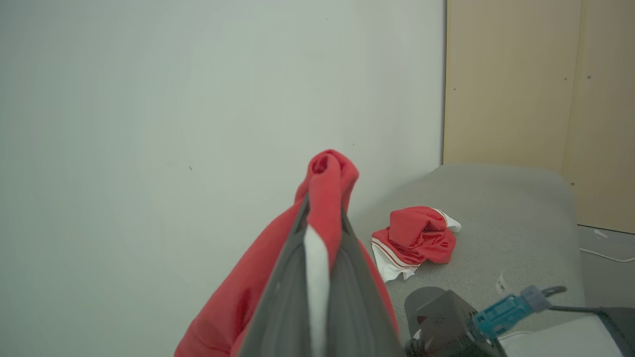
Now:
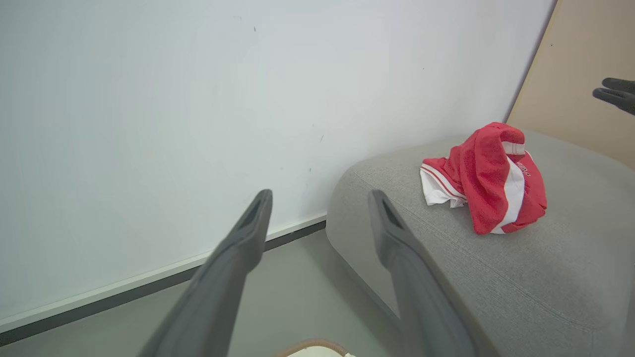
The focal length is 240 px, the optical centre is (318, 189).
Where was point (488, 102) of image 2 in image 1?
[420, 148]
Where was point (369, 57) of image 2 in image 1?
[302, 153]
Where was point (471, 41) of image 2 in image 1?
[385, 111]
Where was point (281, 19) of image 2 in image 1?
[214, 151]
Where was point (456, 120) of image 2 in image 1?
[398, 171]
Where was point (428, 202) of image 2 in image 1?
[384, 280]
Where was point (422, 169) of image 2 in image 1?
[373, 244]
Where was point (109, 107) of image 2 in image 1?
[62, 277]
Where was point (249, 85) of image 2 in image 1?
[197, 212]
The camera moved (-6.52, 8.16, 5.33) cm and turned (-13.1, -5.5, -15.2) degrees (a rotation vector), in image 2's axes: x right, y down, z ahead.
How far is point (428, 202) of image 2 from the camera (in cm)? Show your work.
In image 1: (384, 280)
Lens distortion: small
Corrected for the turn = (384, 280) rotated by (13.1, 5.5, 15.2) degrees = (386, 240)
Parallax in x = 386 − 428 = -42 px
Pixels from centre = 386 − 318 = 68 px
Depth = (focal length × move right − pixels from centre × move ahead) / parallax = (240 × (-6.52) − 68 × 5.33) / (-42) = (-1564.8 − 362.44) / (-42) = -1927.24 / (-42) = 45.9 cm
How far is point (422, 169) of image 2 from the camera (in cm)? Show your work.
In image 1: (373, 244)
Lens distortion: small
Corrected for the turn = (373, 244) rotated by (13.1, 5.5, 15.2) degrees = (386, 205)
Parallax in x = 386 − 422 = -36 px
Pixels from centre = 386 − 318 = 68 px
Depth = (focal length × move right − pixels from centre × move ahead) / parallax = (240 × (-6.52) − 68 × 5.33) / (-36) = (-1564.8 − 362.44) / (-36) = -1927.24 / (-36) = 53.5 cm
